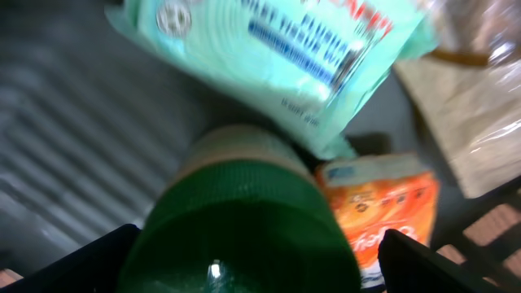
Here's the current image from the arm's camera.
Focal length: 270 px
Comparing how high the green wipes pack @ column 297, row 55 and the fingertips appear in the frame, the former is higher.
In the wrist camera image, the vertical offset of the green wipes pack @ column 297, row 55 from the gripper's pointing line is 2 inches up.
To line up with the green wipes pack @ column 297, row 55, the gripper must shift right.
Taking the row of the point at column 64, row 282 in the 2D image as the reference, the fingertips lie above it.
